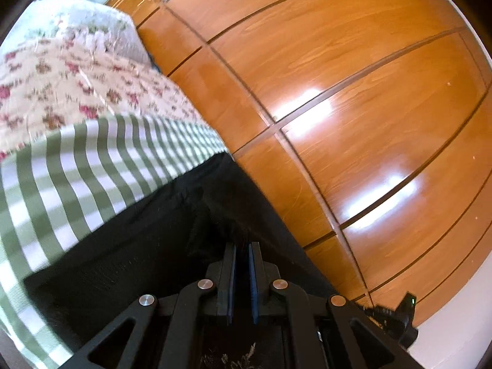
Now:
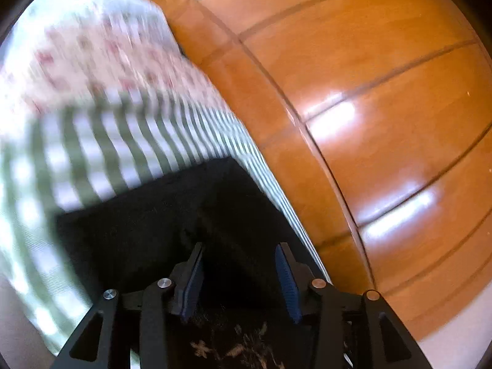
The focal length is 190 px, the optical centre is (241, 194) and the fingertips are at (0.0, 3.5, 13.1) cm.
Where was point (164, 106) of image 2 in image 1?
[125, 131]
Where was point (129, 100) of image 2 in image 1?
[85, 131]
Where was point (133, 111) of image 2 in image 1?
[92, 143]
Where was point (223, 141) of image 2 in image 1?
[195, 156]
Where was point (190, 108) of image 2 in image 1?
[157, 126]
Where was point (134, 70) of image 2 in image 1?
[95, 92]
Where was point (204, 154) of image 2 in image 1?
[172, 174]
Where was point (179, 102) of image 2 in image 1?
[143, 122]
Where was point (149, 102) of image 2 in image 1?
[108, 129]
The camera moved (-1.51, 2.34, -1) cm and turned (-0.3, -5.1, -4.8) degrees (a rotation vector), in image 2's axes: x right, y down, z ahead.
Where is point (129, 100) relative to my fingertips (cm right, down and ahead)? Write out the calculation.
In image 1: (85, 131)
Lens distortion: too large to triangulate
Depth by eye ≈ 14.1 cm
Right of the camera ≈ -10.7 cm
Down from the camera ≈ -9.0 cm
Offset = (right, down, depth) - fingertips = (-10.7, -9.0, 14.1) - (0.0, 3.5, 13.1) = (-10.7, -12.5, 1.0) cm
Between the fingers? no
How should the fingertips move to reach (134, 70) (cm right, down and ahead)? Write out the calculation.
In image 1: (95, 92)
Lens distortion: too large to triangulate
Depth by eye ≈ 19.2 cm
Right of the camera ≈ -15.1 cm
Down from the camera ≈ -17.5 cm
Offset = (right, down, depth) - fingertips = (-15.1, -17.5, 19.2) - (0.0, 3.5, 13.1) = (-15.1, -21.0, 6.1) cm
Between the fingers? no
